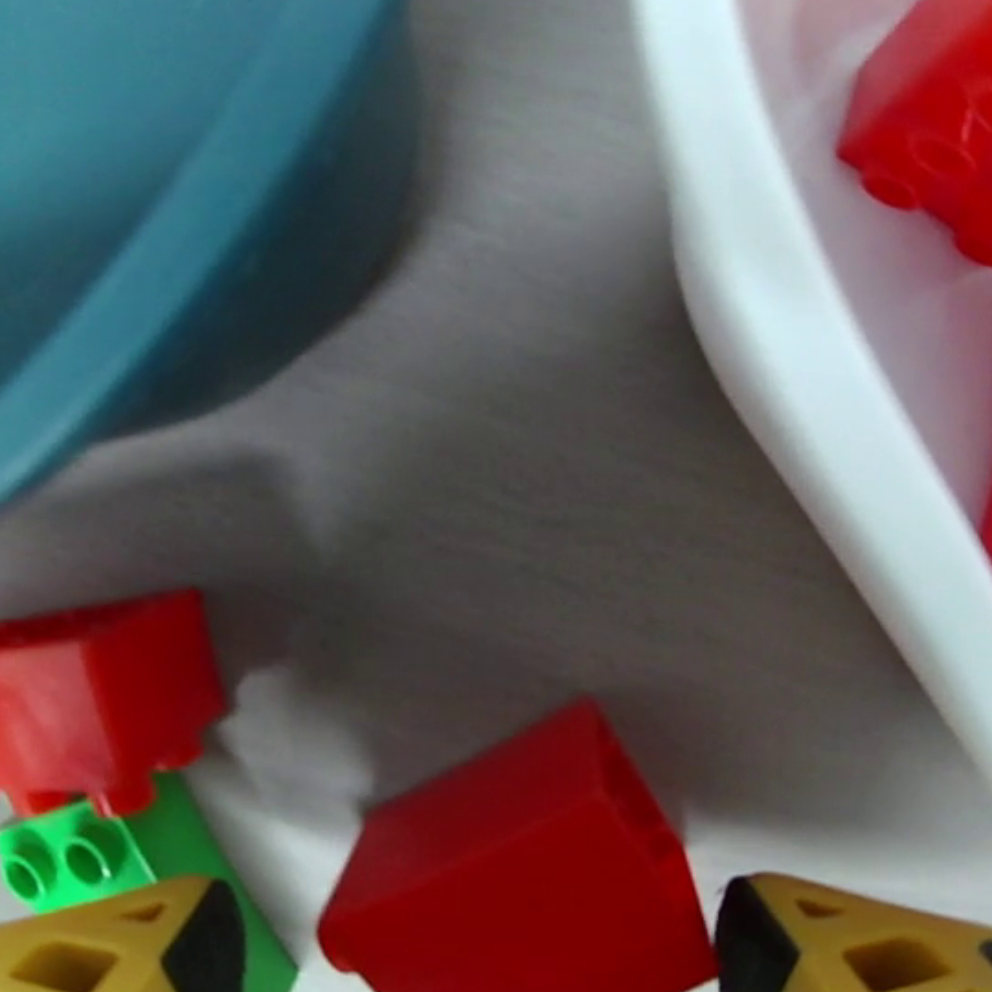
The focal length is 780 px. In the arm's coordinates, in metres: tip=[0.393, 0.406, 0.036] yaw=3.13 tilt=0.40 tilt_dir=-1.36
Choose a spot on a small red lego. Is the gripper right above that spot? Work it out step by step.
Small red lego: at (46, 711)
Spot straight below the gripper: (511, 922)
Error right in the picture: about -0.054 m
Error up in the picture: about 0.029 m
Picture right, in the arm's axes = (cos(yaw), sin(yaw)) = (cos(3.13), sin(3.13)) = (-1.000, 0.012)
Picture up, in the arm's axes = (-sin(yaw), cos(yaw)) = (-0.012, -1.000)
Move = error right * picture right + error up * picture up = -0.054 * (-1.000, 0.012) + 0.029 * (-0.012, -1.000) = (0.054, -0.030) m
Target = tip + move = (0.393, 0.406) + (0.054, -0.030) = (0.447, 0.376) m
Length of the move = sqrt(0.054^2 + (-0.030)^2) = 0.062 m
Lined up (within 0.02 m)? 0.062 >= 0.02, so no
